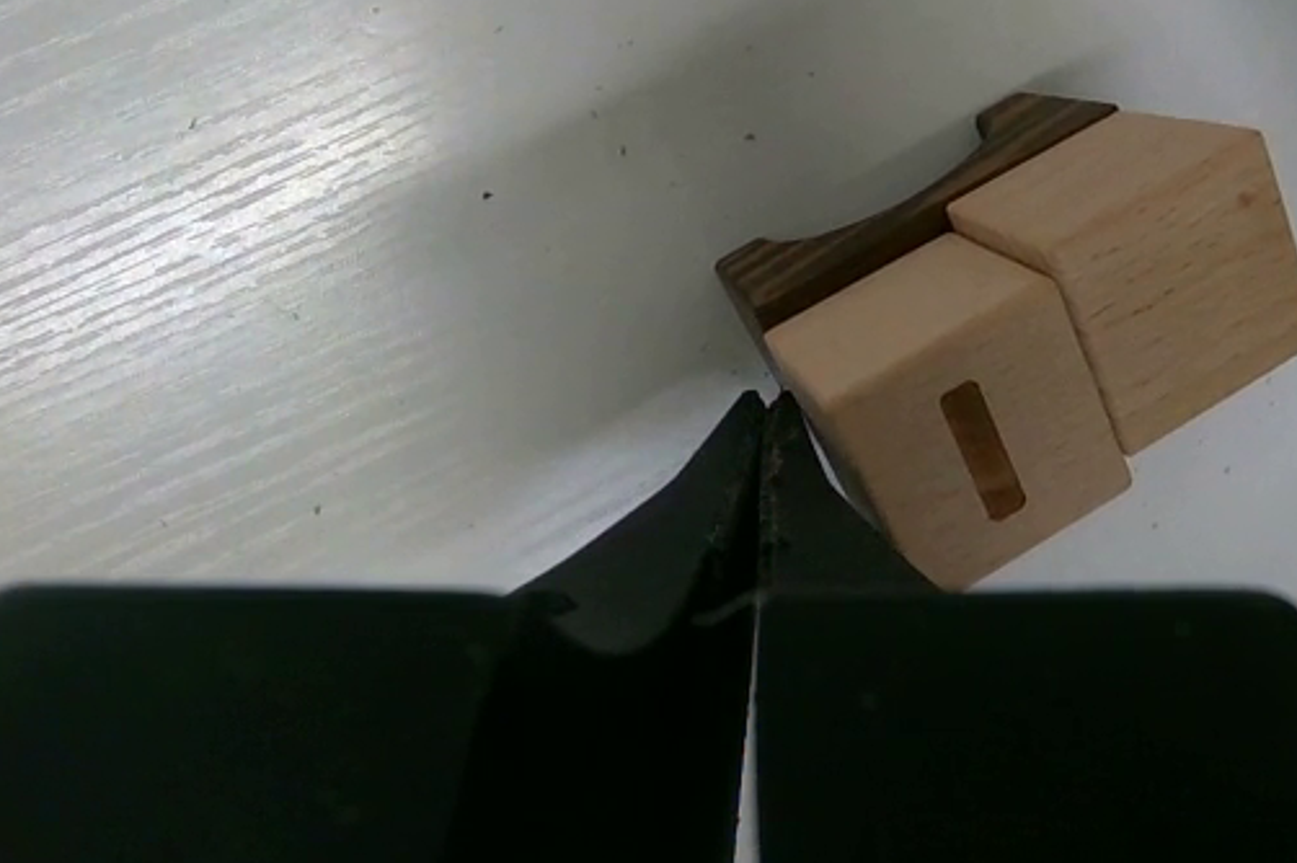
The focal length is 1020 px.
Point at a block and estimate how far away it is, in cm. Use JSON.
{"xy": [1151, 218], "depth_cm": 11.4}
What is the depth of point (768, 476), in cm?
10.9
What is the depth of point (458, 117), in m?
0.147
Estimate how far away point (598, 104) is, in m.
0.152
